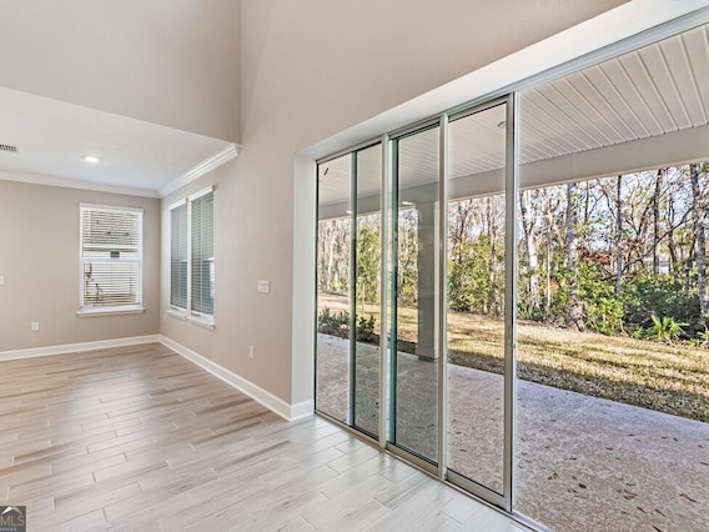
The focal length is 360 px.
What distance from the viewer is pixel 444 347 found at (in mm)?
2298

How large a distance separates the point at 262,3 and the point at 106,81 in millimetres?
1622

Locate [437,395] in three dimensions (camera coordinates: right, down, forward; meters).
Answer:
(0.53, 0.83, 2.34)

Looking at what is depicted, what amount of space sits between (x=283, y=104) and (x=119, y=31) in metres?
1.54

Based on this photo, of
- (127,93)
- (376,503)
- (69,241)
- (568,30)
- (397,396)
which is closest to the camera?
(568,30)

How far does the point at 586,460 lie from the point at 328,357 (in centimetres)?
197

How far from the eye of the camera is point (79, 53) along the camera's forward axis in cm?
288

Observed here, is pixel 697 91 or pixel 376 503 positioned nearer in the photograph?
pixel 697 91

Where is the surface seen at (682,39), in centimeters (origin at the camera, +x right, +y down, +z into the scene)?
(137, -95, 154)

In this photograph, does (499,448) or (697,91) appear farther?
(499,448)

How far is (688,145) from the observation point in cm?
157

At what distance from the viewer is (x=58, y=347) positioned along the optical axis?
5129mm

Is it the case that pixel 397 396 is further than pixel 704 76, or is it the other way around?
pixel 397 396

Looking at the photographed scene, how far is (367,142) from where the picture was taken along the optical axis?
9.21ft

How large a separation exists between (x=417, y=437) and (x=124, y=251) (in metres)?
5.53

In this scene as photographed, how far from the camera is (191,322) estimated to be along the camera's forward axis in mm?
4924

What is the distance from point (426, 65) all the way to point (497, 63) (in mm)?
434

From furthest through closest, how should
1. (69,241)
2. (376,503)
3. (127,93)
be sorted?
(69,241), (127,93), (376,503)

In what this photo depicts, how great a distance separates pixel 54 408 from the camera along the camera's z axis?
3195mm

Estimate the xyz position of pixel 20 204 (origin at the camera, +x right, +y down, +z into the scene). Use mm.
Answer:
(-4600, -849, 4853)

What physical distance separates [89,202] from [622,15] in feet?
21.2

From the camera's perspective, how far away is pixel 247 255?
372 cm

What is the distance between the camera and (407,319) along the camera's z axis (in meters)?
2.57
